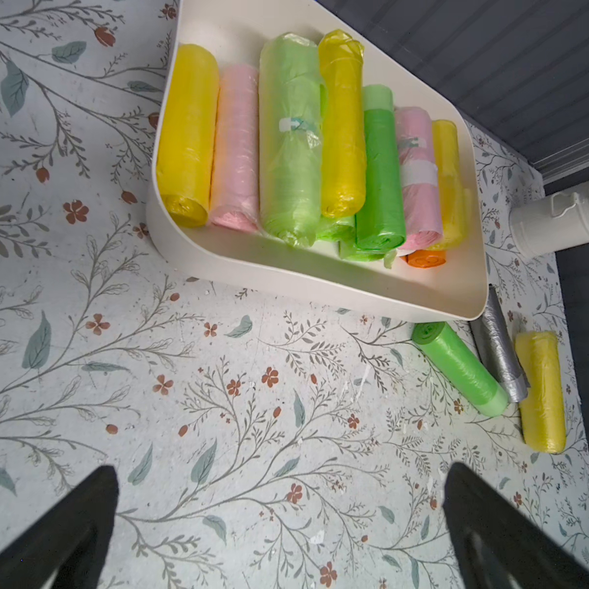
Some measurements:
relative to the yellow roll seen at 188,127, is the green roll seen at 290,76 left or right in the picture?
right
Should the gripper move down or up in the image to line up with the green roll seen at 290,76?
up
